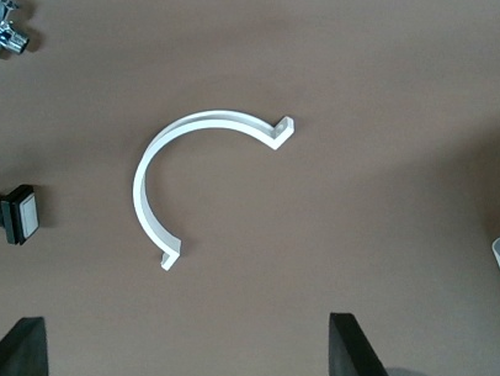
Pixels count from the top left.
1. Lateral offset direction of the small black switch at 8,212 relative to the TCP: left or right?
The answer is left.
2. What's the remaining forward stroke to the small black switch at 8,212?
27.8 cm.
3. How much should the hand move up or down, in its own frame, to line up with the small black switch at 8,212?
You'd move 2.7 cm down.
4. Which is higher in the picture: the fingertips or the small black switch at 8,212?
In the picture, the small black switch at 8,212 appears higher than the fingertips.
